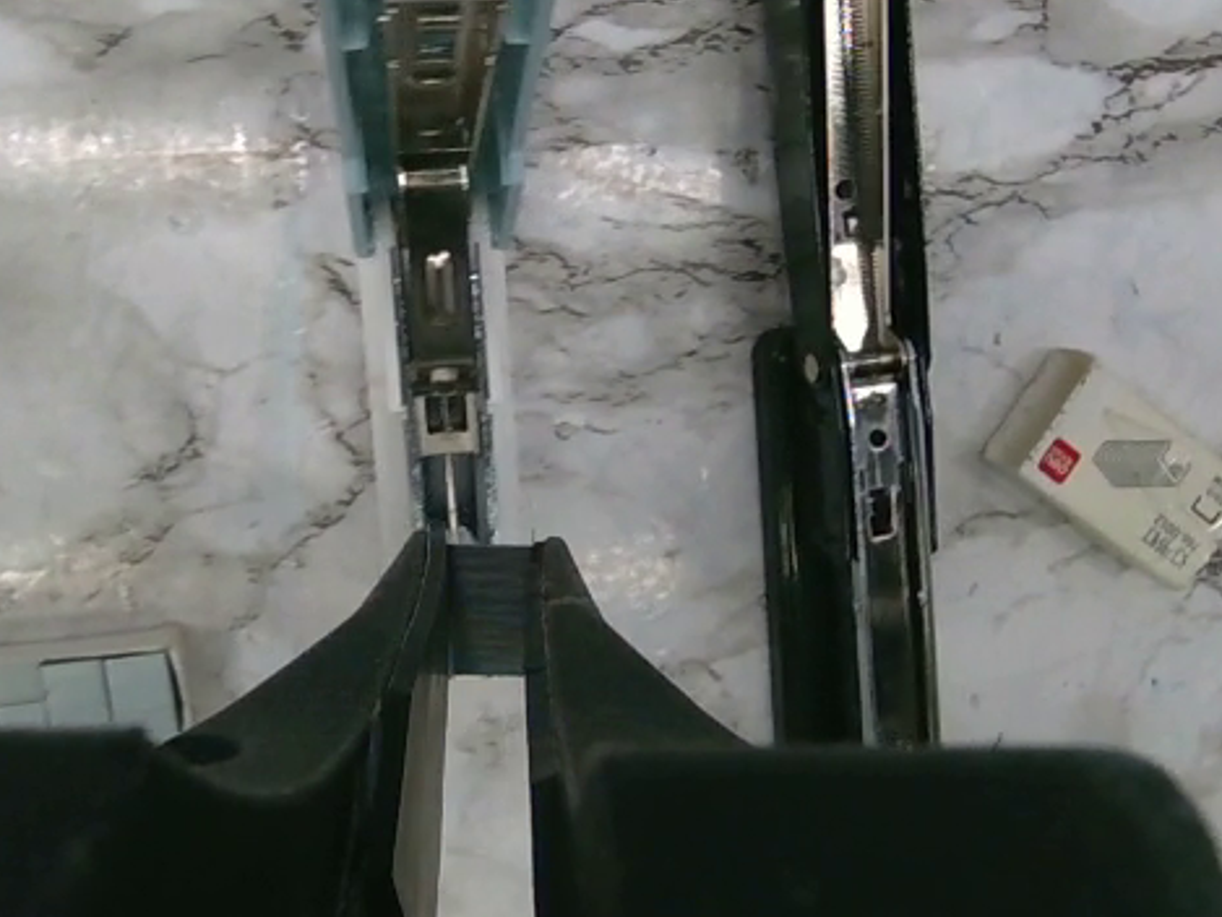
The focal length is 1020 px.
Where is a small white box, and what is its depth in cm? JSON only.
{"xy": [1082, 438], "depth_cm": 22.5}
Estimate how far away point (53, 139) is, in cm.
20.0
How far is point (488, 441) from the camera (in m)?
0.199
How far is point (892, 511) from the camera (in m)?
0.211
